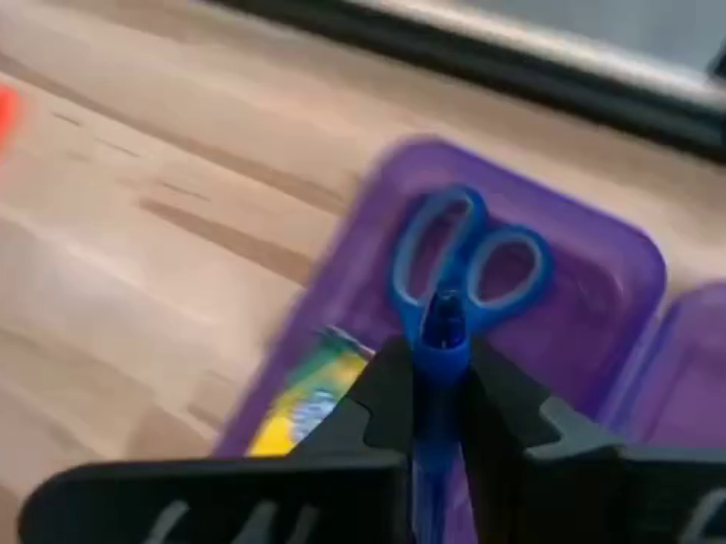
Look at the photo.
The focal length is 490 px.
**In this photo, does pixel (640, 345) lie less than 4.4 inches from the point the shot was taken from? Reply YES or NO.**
NO

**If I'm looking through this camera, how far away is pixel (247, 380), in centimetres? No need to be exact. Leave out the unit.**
27

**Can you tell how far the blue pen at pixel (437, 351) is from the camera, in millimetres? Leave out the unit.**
86

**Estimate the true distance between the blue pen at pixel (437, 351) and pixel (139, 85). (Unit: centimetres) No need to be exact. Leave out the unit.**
31

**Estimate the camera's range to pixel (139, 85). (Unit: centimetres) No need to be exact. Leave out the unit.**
32

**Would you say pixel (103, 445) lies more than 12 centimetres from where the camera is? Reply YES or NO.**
YES

